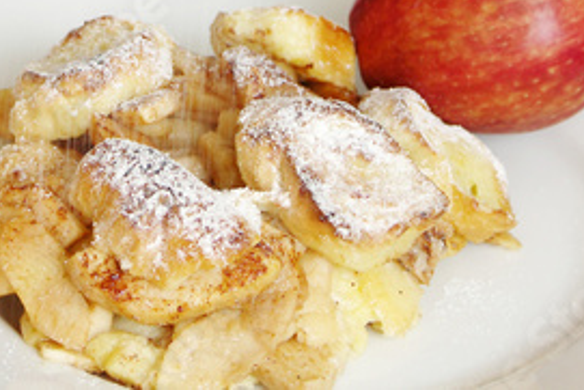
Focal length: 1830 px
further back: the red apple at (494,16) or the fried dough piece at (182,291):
The red apple.
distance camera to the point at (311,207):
44.0 cm.
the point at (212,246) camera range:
42.5 cm.
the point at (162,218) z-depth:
42.9 cm.
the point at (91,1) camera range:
56.8 cm.
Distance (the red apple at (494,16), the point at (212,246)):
12.8 cm.
